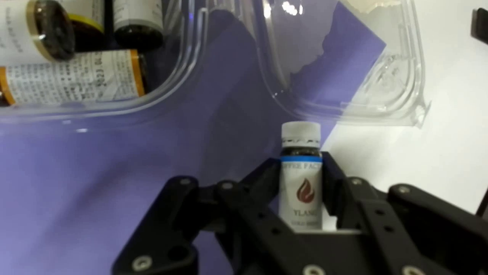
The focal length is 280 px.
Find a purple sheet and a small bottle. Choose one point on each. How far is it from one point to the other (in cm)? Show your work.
Purple sheet: pixel (84, 180), depth ≈ 14.2 cm
Small bottle: pixel (300, 175), depth ≈ 14.7 cm
Offset in the image plane ≈ 11.1 cm
Depth offset = 14.7 − 14.2 = 0.5 cm
Straight-line distance = √(offset in the image plane² + depth offset²) = √(11.1² + 0.5²) = 11.1 cm
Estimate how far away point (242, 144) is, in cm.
16.7
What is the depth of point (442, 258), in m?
0.104
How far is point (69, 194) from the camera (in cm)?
13.9
